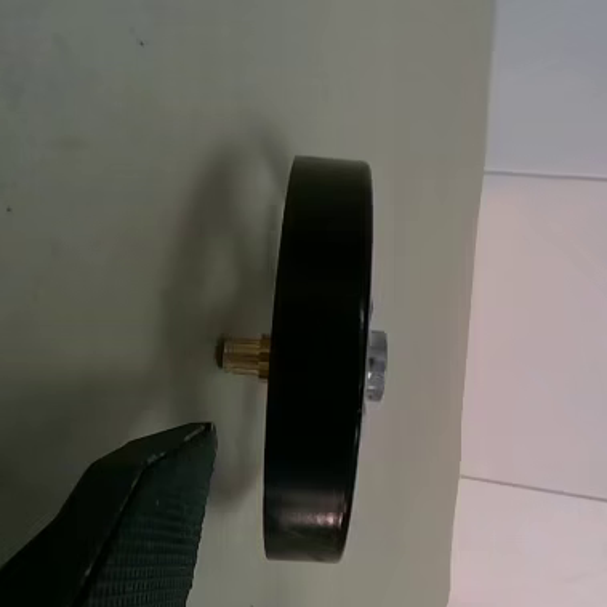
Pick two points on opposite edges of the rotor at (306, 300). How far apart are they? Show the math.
Actual size ≈ 8.0 cm
Opposite edges: (292, 560), (314, 158)
Size in pixels = √((314 − 292)² + (560 − 158)²) = 403 px
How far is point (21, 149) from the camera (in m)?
0.084
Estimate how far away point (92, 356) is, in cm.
10.2
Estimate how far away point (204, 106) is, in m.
0.127
